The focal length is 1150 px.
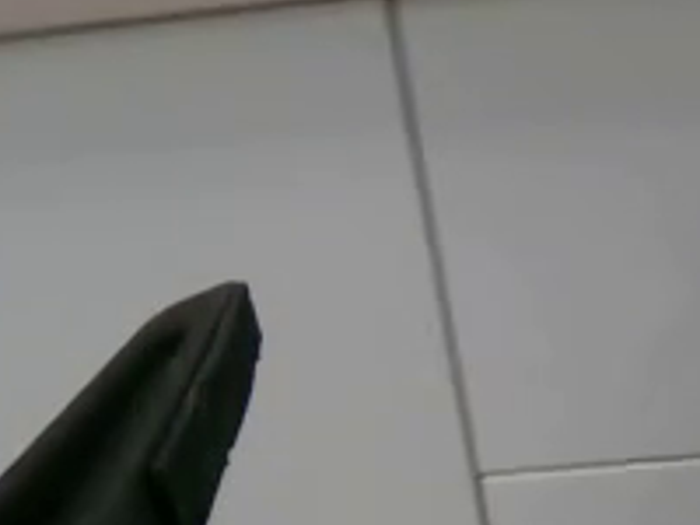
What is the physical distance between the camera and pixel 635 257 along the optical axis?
0.484m

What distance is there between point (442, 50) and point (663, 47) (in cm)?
8.8

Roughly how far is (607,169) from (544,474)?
146 mm

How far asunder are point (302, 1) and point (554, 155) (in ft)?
0.379

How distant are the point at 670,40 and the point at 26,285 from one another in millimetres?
303

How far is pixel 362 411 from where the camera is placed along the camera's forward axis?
21.17 inches

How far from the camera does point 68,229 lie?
547 mm

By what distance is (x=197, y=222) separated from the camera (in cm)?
52.9

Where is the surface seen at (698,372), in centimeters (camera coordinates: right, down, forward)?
(15.3, 4.8, 49.3)

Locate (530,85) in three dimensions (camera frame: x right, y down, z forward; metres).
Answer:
(0.074, -0.072, 0.473)

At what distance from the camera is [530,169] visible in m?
0.484

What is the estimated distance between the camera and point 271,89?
1.651ft

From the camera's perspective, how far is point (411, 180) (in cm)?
49.9

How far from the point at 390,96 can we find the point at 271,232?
81 millimetres

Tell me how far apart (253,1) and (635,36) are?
150 millimetres

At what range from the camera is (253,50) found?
49.9 cm

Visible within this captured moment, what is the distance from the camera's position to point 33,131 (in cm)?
53.6

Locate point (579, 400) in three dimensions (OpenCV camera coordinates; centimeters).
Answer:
(10.2, 6.1, 51.0)
